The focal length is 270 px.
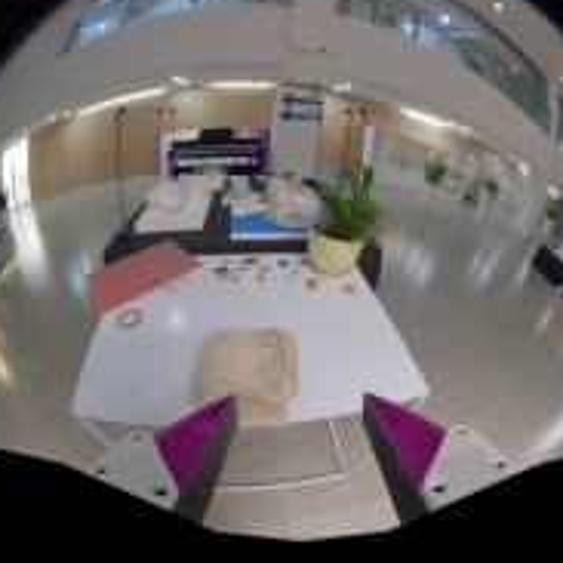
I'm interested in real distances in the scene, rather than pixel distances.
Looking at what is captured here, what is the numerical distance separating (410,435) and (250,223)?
1128mm

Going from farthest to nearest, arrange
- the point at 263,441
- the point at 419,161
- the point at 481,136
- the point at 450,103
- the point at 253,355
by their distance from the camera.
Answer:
the point at 419,161, the point at 481,136, the point at 450,103, the point at 263,441, the point at 253,355

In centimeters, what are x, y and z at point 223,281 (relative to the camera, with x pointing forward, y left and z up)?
(80.1, 17.7, 0.1)

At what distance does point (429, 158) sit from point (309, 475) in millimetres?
7036

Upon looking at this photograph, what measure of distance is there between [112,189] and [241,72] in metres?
3.387

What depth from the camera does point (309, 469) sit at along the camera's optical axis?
3.283 ft

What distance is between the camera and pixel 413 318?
198.5 cm

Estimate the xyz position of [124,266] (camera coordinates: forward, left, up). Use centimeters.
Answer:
(82.1, 54.7, 6.1)

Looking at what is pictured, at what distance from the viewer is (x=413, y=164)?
18.434 feet

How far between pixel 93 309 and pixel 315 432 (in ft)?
6.003

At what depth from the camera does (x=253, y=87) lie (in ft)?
14.716

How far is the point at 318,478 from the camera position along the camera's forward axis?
37.21 inches

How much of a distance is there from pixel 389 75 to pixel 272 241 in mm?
3798

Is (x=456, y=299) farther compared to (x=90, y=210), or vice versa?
(x=90, y=210)

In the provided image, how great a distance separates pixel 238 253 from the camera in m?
1.040

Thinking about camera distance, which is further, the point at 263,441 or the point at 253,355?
the point at 263,441

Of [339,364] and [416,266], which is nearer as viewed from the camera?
[339,364]

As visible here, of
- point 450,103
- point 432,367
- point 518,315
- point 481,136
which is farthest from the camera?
point 481,136

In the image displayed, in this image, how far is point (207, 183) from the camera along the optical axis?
163.8 cm

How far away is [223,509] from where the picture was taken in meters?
0.802

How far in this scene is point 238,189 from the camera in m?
1.647

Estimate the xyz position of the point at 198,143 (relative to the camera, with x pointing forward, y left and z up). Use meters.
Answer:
(3.531, 1.276, 2.087)

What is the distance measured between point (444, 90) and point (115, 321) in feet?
16.794
